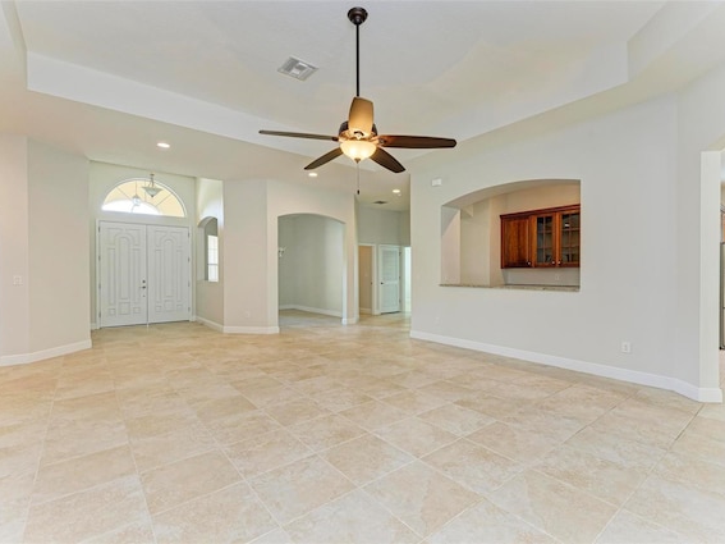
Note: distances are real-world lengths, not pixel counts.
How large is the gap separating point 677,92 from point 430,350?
4058 millimetres

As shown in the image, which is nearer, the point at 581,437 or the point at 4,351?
the point at 581,437

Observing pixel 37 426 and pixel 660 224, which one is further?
pixel 660 224

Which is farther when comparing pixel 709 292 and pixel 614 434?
pixel 709 292

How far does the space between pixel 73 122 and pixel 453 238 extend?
551 centimetres

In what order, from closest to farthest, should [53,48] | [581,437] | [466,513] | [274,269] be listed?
[466,513] → [581,437] → [53,48] → [274,269]

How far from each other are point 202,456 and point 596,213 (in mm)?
4585

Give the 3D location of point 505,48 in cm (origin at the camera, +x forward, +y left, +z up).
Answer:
(330, -131, 206)

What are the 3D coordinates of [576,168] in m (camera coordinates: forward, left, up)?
(4.33, -2.57, 1.25)

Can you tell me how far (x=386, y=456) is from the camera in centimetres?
239

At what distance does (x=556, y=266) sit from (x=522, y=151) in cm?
254

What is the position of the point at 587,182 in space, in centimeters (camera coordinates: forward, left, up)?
(424, -265, 106)

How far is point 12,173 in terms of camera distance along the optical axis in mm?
4626

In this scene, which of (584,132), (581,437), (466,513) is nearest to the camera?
(466,513)

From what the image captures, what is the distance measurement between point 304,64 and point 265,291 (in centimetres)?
446

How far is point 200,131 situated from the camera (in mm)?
4391

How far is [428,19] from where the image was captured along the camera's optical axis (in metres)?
2.91

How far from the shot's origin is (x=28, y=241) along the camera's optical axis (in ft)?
15.8

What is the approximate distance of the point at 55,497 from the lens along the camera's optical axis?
6.41 feet

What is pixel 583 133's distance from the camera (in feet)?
13.9

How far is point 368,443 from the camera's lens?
2561mm

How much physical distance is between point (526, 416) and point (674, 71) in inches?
127

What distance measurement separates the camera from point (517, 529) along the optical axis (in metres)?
1.72
